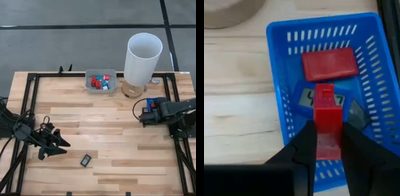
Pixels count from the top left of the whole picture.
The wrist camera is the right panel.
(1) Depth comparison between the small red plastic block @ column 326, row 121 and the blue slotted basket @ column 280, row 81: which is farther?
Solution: blue slotted basket
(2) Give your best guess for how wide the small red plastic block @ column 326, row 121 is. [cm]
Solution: 1.4
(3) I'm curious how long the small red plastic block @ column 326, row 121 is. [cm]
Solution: 4.7
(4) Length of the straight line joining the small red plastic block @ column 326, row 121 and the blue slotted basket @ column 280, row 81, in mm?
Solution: 88
